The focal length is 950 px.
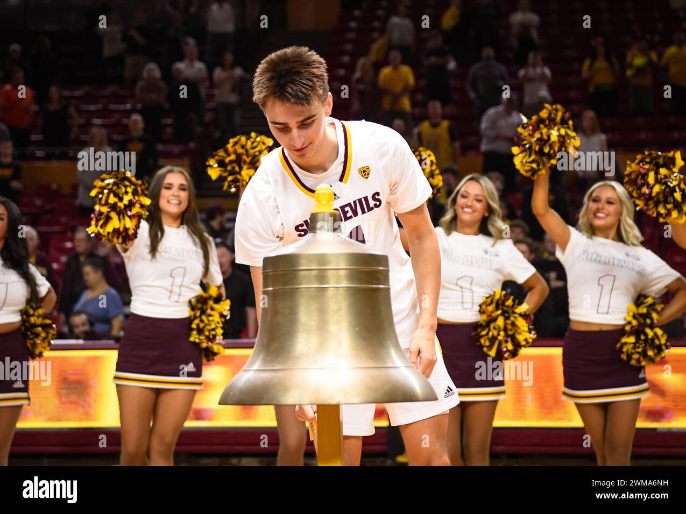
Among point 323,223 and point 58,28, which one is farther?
point 58,28

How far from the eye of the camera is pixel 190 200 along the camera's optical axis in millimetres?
5901

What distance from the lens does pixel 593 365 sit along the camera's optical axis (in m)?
5.71

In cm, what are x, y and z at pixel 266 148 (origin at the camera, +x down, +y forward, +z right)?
(-65, 569, -46)

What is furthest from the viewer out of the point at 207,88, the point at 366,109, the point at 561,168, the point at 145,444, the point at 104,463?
the point at 207,88

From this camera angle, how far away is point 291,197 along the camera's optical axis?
279 centimetres

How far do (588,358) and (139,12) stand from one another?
34.1 feet

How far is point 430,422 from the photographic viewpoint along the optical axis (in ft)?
9.49

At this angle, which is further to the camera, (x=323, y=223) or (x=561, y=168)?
(x=561, y=168)

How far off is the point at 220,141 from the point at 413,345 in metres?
9.93

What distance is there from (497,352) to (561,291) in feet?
6.48

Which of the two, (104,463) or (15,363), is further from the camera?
(104,463)

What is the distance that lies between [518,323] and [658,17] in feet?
35.4

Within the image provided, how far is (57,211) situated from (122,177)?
270 inches

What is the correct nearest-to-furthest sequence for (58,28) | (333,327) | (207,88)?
(333,327) < (207,88) < (58,28)

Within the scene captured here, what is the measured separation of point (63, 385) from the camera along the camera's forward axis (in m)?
7.15

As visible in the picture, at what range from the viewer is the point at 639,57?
482 inches

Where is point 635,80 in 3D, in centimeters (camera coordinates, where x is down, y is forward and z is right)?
(-235, 1261, 389)

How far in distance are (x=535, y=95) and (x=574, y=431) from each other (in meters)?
5.28

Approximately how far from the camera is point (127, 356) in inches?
221

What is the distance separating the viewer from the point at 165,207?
582 cm

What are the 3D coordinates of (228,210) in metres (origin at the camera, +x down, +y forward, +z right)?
(-0.62, 12.64, -1.52)

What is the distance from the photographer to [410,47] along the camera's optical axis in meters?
12.9
